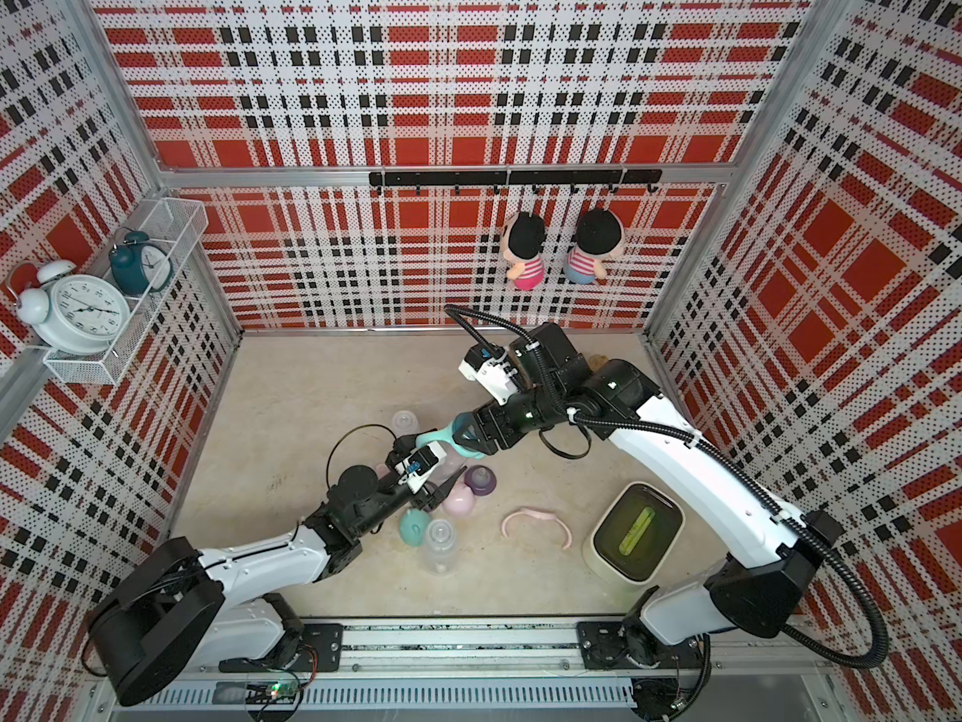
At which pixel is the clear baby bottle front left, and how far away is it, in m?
(440, 533), 0.746 m
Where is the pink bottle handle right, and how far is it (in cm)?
(537, 514), 84.9 cm
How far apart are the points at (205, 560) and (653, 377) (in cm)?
108.7
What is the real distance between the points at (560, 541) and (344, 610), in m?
0.429
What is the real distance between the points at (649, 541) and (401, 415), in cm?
51.9
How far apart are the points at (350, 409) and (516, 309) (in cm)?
55.0
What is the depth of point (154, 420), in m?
0.924
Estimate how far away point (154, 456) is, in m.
0.921
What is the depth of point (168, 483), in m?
0.961
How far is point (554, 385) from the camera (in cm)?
52.1
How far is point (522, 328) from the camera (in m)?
0.529
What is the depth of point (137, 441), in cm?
86.5
